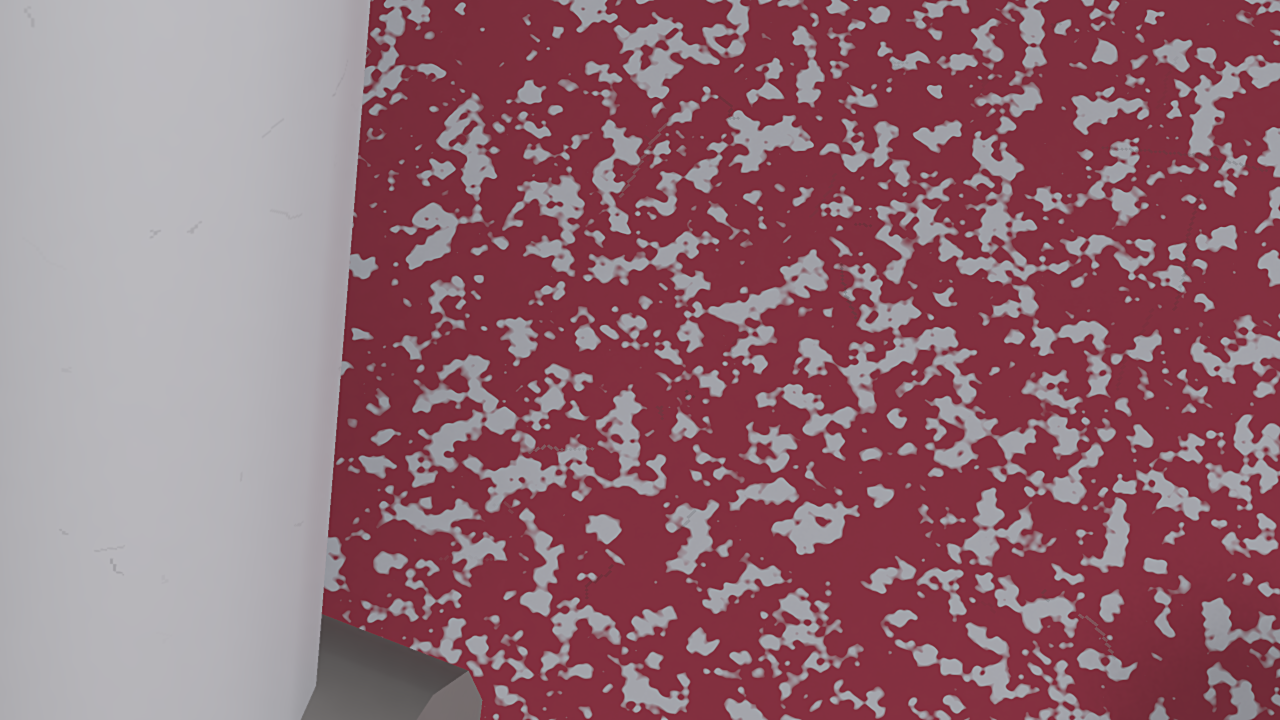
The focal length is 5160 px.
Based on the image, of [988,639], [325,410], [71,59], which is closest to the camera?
[71,59]

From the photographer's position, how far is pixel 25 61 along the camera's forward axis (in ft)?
1.987

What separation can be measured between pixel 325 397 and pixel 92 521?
0.125 feet

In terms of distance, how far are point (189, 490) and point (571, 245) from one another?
15.44 inches

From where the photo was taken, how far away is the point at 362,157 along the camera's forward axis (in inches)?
42.06

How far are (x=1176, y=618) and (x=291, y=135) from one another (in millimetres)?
422

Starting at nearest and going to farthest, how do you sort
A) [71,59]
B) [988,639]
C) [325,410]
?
1. [71,59]
2. [325,410]
3. [988,639]

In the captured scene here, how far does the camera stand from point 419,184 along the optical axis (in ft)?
3.495

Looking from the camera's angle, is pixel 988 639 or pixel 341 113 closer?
pixel 341 113

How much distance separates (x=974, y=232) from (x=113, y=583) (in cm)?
40.9

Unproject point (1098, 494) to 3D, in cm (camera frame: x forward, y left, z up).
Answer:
(103.2, -9.2, -2.7)

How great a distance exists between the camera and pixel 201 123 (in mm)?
618

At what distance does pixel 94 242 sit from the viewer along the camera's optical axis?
629 mm

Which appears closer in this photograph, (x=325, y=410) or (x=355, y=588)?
(x=325, y=410)

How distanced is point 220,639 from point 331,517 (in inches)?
12.93

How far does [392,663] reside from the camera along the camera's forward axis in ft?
2.501

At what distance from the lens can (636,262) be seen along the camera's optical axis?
105.7 centimetres

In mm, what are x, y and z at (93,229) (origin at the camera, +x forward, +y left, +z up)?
(628, 67, 16)

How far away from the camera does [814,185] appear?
106.6cm

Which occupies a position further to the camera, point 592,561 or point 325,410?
point 592,561

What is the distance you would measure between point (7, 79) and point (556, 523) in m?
0.428

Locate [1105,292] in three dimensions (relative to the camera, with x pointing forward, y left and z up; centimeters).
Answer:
(105.5, -9.5, 1.4)

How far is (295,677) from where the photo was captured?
2.387 ft
